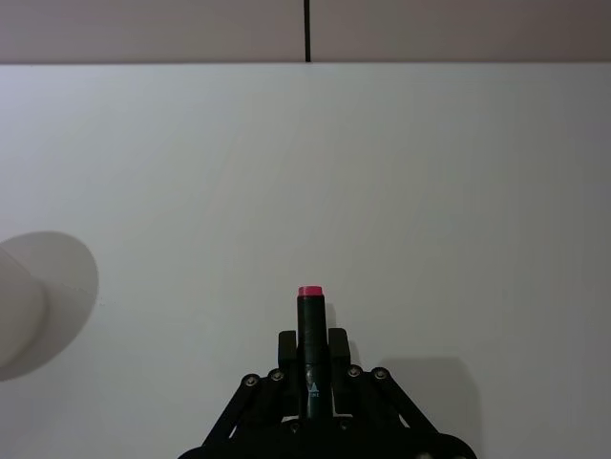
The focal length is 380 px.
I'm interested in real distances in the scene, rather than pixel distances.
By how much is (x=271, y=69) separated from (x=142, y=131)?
0.123 metres

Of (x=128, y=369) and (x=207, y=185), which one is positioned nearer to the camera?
(x=128, y=369)

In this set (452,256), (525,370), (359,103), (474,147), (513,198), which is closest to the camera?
(525,370)

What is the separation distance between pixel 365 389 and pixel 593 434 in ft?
0.505

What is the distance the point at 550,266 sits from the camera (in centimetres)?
23.8

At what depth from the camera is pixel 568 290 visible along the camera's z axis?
0.231 metres

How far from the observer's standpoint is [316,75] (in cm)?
32.7

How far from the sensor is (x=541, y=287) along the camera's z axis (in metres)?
0.232

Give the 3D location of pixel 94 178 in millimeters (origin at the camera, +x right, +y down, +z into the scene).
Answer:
(-155, -39, 279)

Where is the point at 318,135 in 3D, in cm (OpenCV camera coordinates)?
(1.2, -7.4, 29.5)

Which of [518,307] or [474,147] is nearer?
[518,307]

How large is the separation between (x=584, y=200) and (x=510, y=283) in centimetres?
9.1

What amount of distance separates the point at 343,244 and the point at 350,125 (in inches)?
4.15

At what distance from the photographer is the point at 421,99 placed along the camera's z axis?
31.0cm

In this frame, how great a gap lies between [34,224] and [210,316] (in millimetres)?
148

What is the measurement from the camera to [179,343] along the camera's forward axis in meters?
0.219

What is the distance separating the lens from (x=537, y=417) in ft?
0.658

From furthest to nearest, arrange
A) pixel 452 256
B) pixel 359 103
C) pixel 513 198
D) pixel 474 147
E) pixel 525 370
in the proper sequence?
pixel 359 103 > pixel 474 147 > pixel 513 198 > pixel 452 256 > pixel 525 370

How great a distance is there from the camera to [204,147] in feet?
0.954

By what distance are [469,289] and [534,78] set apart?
0.682ft

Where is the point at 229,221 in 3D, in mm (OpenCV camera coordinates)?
(-50, -6, 259)

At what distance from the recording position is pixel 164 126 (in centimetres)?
30.3

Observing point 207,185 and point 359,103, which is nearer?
point 207,185
